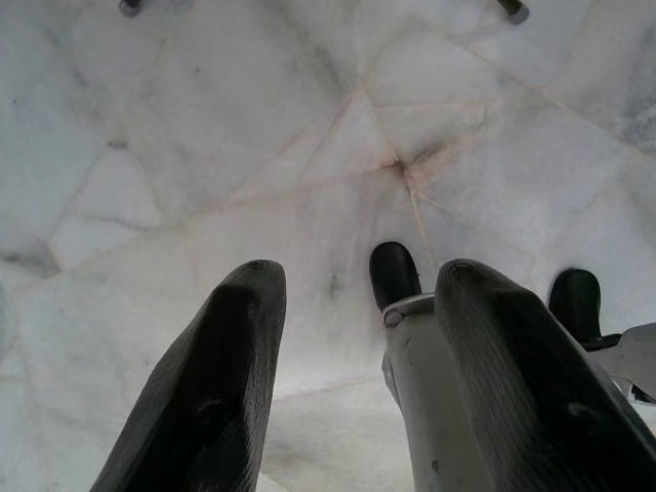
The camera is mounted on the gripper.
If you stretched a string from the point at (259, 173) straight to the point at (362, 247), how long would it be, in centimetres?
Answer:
20.9 cm
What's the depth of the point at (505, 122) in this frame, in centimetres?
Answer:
67.4 cm
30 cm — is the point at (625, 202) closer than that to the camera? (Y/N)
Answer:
N
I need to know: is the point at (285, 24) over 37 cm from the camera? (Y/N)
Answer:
Y
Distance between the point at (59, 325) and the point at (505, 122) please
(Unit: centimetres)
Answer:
82.8 cm
